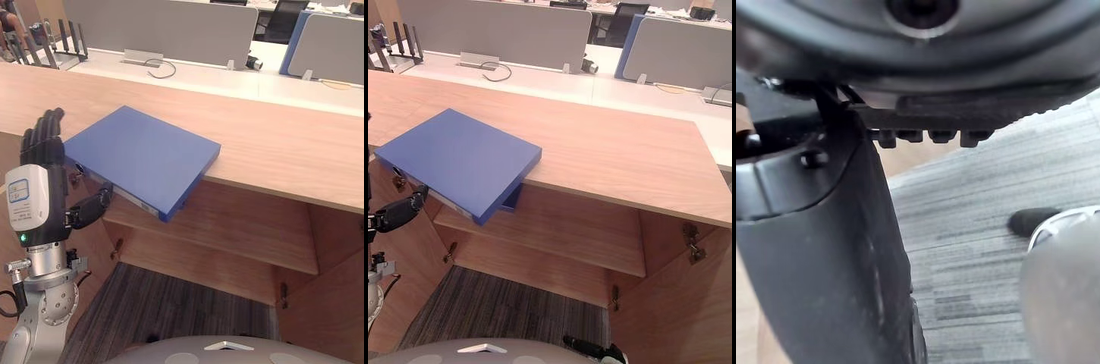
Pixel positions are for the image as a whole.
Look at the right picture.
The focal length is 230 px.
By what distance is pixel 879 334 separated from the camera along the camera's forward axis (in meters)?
0.068

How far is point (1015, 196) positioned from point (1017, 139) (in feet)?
0.495

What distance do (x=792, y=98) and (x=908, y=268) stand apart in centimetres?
7.3

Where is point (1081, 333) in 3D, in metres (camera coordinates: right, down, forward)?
(0.085, 0.079, 0.121)

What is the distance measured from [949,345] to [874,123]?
0.607 meters

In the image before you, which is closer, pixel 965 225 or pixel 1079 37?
pixel 1079 37

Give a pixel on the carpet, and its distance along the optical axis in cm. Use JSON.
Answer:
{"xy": [984, 213], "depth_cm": 58.0}

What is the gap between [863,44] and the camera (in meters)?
0.044

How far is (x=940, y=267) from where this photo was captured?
57.7 cm

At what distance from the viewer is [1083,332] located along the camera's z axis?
0.120m

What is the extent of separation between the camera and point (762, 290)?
5.8cm

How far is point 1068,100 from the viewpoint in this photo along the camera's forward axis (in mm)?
64

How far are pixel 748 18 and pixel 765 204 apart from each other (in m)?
0.036

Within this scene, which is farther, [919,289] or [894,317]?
[919,289]

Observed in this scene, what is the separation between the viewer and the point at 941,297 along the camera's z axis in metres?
0.559

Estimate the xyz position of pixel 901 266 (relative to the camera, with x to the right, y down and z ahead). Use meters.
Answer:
(-0.006, 0.031, 0.082)

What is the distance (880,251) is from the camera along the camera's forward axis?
69mm

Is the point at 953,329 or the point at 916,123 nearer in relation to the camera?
the point at 916,123
